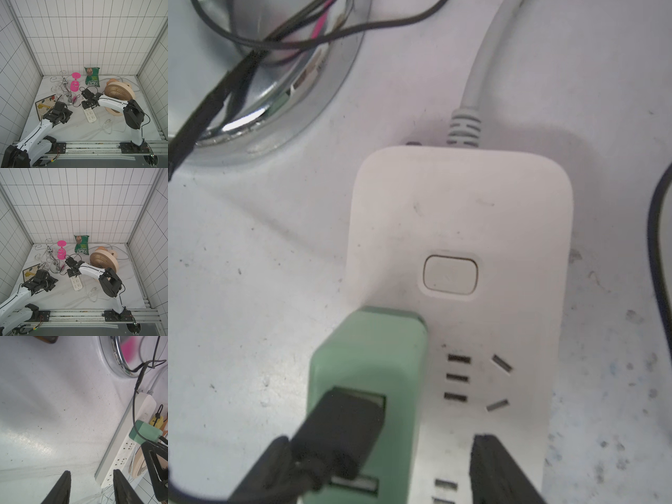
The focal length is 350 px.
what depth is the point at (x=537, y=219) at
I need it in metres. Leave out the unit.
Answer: 0.118
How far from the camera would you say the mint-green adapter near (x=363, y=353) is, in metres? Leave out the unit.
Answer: 0.084
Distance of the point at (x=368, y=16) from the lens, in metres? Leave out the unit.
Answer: 0.152
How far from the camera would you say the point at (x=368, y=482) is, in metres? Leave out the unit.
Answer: 0.082
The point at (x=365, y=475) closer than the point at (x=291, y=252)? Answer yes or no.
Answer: Yes
